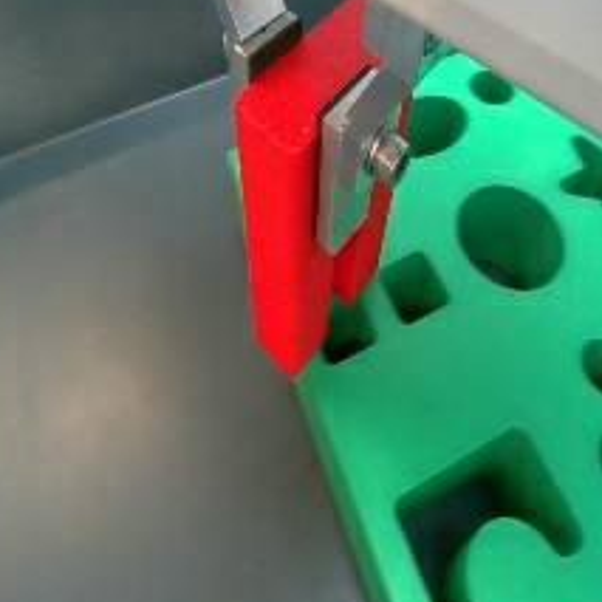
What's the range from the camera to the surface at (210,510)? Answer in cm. roughly 22.4cm
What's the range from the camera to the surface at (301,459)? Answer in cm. roughly 23.4cm
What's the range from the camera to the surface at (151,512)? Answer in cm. roughly 22.4cm
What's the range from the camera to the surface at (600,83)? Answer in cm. roughly 6.1cm
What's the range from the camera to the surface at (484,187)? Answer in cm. roughly 24.4cm
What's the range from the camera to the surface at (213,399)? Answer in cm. roughly 24.9cm
